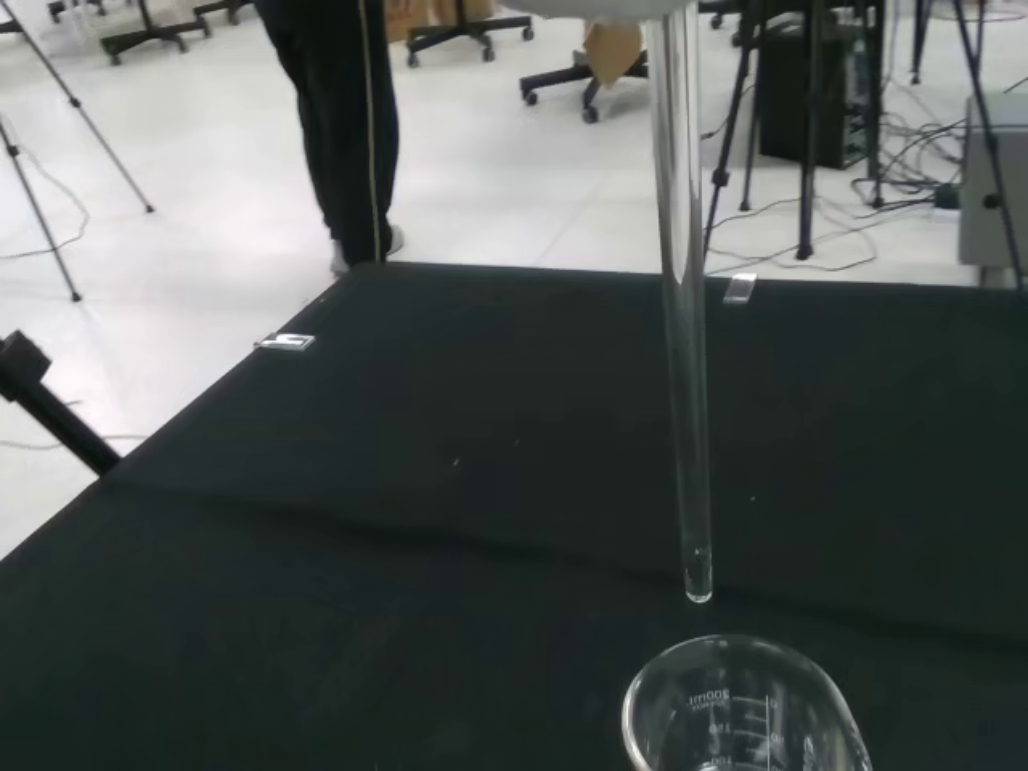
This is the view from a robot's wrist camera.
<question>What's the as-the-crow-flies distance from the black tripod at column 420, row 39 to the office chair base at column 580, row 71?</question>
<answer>about 114.2 centimeters</answer>
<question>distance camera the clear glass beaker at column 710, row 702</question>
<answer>about 32.9 centimeters</answer>
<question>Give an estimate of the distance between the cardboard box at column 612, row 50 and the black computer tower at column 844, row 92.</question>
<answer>about 91.9 centimeters</answer>
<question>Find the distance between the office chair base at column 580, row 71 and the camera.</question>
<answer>about 380.4 centimeters</answer>
